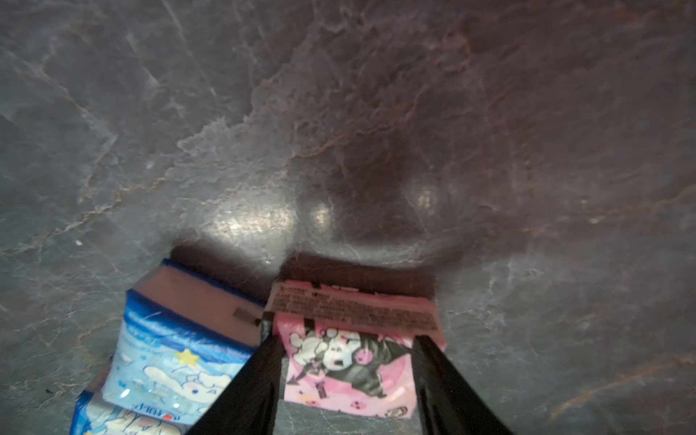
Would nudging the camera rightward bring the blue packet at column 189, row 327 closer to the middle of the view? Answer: No
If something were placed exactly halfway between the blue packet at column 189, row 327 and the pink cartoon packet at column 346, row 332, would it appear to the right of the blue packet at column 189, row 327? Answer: Yes
